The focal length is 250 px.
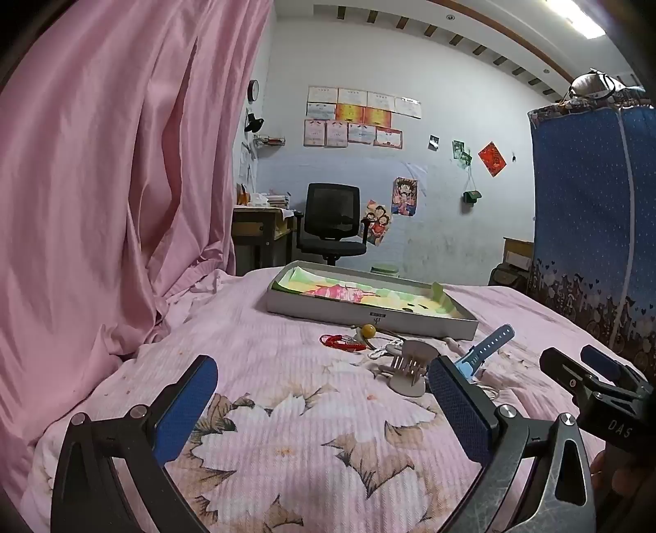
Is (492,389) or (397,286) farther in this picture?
(397,286)

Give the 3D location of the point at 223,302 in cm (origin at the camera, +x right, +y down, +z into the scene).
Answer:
(-16.2, 2.7, 38.5)

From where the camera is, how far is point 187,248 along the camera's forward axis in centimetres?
80.9

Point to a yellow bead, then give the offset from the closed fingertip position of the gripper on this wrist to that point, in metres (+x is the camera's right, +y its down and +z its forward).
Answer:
(368, 330), offset (0.055, 0.021, 0.176)

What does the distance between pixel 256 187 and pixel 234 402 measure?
2298 millimetres

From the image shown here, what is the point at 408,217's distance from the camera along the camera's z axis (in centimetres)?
228.8

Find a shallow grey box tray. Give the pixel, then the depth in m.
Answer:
[427,324], 0.359 m

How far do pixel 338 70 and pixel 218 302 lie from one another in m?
2.690

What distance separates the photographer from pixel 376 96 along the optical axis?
195.8 cm

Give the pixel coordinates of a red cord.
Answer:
(342, 342)

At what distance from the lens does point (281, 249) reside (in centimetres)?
229.9

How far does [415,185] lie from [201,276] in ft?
6.958

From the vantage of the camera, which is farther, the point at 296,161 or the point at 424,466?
the point at 296,161

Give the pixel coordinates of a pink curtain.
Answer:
[103, 185]

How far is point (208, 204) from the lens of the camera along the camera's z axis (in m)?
0.905

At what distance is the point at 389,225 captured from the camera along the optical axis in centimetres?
230.5

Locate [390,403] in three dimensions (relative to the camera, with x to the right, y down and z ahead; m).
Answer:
(0.052, 0.092, 0.178)

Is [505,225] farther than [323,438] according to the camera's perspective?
Yes

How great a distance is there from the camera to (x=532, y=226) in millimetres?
2287

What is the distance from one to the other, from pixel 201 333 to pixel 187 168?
768 millimetres

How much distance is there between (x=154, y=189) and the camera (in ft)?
1.457

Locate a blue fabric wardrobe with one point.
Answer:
(595, 205)

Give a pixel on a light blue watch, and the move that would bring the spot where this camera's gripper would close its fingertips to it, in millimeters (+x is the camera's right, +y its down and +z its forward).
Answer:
[490,342], offset (182, 28, 98)
